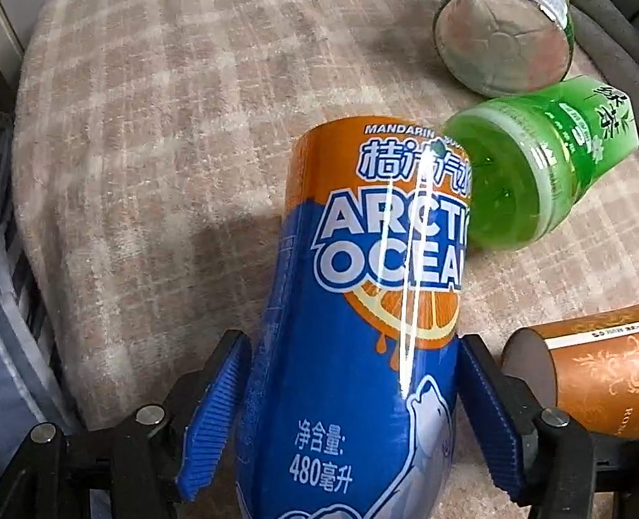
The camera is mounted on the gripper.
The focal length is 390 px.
i need the depth for the point at (x=234, y=148)
I need it in cm. A rough figure will do. 18
How far back from the point at (x=386, y=224) is the point at (x=53, y=163) along the optical axis, in cm? A rough figure will do. 7
Estimate the distance from the camera to the point at (x=346, y=277). I need it in cm. A rough figure will do. 9
Tell me the distance between the camera and the point at (x=545, y=193). I need it in cm. A rough figure will do. 12
Estimate how far the point at (x=53, y=163) lies from the point at (x=545, y=193) in the physical scene. I need it in cm. A rough figure will do. 23
camera to the point at (x=288, y=383) distance pls
I need it in cm. A rough figure will do. 9
